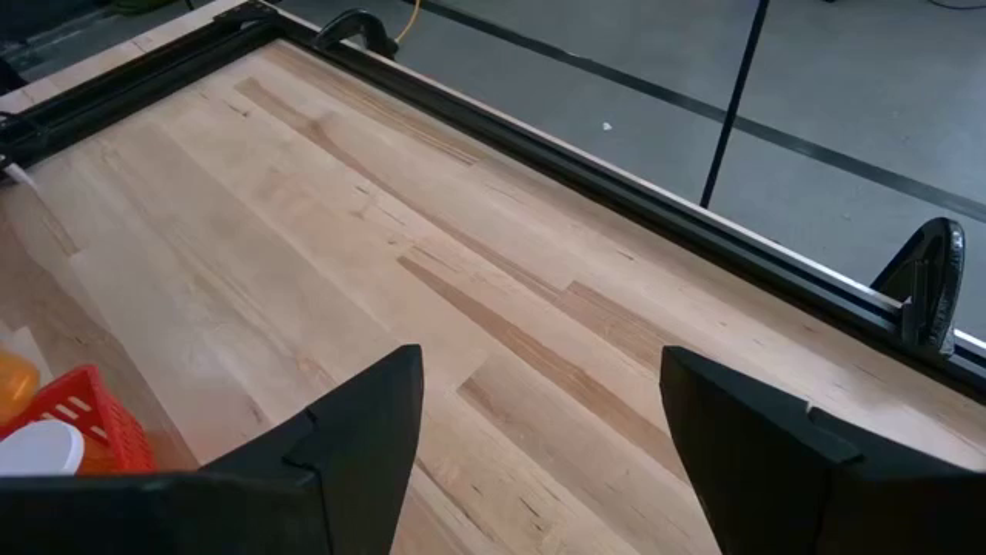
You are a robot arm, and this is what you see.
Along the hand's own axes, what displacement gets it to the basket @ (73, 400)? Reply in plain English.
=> To get to the basket: 0.251 m left, 0.105 m down and 0.139 m forward.
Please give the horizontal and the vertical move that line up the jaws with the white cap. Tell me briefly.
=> Just 0.234 m left and 0.106 m down.
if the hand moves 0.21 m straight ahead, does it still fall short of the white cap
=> no
